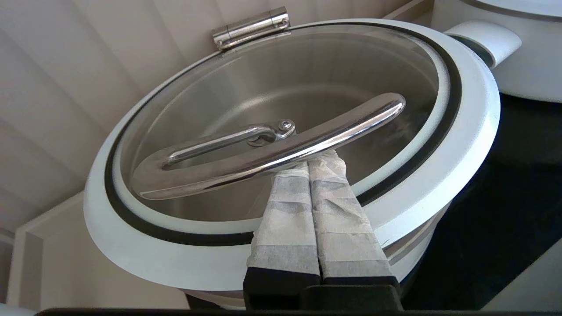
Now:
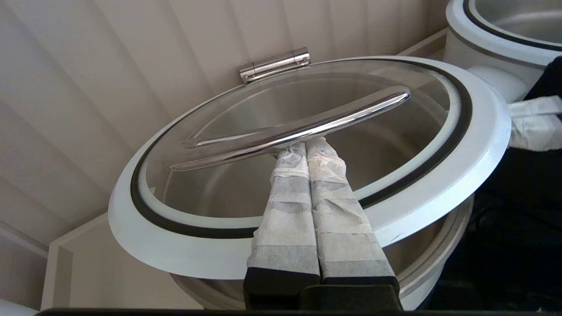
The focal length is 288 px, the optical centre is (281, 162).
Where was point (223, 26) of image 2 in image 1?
out of view
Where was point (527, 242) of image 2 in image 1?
[516, 205]
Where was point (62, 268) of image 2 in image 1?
[31, 255]
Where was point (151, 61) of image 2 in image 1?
[111, 24]
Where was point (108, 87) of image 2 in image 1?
[64, 56]
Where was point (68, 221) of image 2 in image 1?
[36, 205]
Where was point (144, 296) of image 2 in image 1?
[120, 279]
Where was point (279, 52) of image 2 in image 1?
[256, 15]
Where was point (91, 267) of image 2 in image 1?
[63, 252]
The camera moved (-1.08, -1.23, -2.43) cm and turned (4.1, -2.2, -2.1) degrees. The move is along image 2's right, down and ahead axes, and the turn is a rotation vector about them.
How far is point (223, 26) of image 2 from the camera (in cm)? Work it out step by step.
Same point in image 1: out of view, so can't triangulate
Depth by eye ≈ 42.7 cm
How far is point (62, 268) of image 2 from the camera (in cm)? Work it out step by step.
Same point in image 1: (31, 255)
Lens distortion: small
Corrected for the turn = (31, 255) rotated by (-4.1, 2.2, 2.1) degrees = (40, 266)
Shift in x = 40 - 62 = -22 px
Pixels from centre = 40 - 281 = -241 px
Depth = (focal length · move right - pixels from centre · move ahead) / shift = (288 · (-1.08) - (-241) · (-2.43)) / (-22) = (-311.04 - 585.63) / (-22) = -896.67 / (-22) = 40.8 cm
